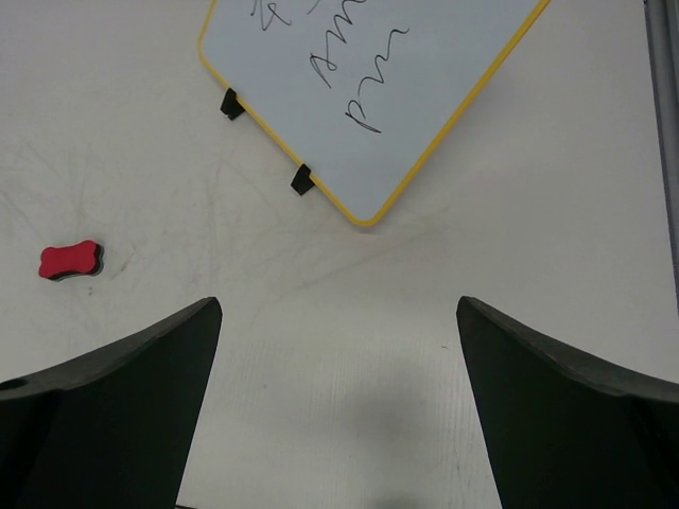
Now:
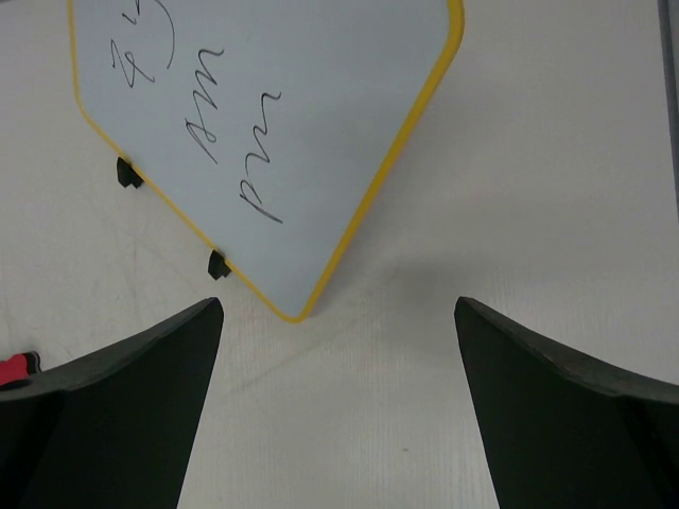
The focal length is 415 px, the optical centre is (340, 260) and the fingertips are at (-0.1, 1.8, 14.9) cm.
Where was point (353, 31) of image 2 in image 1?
out of view
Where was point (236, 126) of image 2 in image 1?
[359, 56]
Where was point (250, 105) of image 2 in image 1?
[378, 39]
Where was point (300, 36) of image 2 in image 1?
out of view
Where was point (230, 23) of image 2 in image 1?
out of view
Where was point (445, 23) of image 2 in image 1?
out of view
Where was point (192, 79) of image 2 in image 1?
[329, 21]
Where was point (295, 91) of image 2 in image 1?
[422, 27]
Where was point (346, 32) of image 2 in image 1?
out of view
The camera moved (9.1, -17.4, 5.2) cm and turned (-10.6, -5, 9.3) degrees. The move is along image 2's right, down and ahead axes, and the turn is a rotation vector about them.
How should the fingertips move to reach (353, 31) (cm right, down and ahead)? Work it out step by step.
In image 1: out of view, so can't triangulate
Depth ≈ 22.1 cm
Right of the camera = (x − centre x) × depth ÷ focal length = (353 − 340) × 22.1 ÷ 415 = 0.7 cm
Down from the camera = (y − centre y) × depth ÷ focal length = (31 − 260) × 22.1 ÷ 415 = -12.2 cm
Offset = (right, down, depth) − fingertips = (0.7, -12.2, 22.1) − (-0.1, 1.8, 14.9) = (0.8, -14.0, 7.2) cm
Between the fingers? no
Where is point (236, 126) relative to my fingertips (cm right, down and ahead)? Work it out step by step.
In image 1: (359, 56)
Lens distortion: small
With the camera's turn undone = (359, 56) rotated by (10.6, 5, -9.3) degrees = (356, -55)
Disparity in y = -55 − 126 = -181 px
Pixels from centre = -55 − 260 = -315 px
Depth = (focal length × move down − pixels from centre × move ahead) ÷ disparity = (415 × (-17.4) − (-315) × 5.2) ÷ (-181) = (-7221 − (-1638)) ÷ (-181) = -5583 ÷ (-181) = 30.8 cm
Right of the camera = (x − centre x) × depth ÷ focal length = (236 − 340) × 30.8 ÷ 415 = -7.7 cm
Down from the camera = (y − centre y) × depth ÷ focal length = (126 − 260) × 30.8 ÷ 415 = -9.9 cm
Offset = (right, down, depth) − fingertips = (-7.7, -9.9, 30.8) − (-0.1, 1.8, 14.9) = (-7.6, -11.7, 15.9) cm
Between the fingers? no
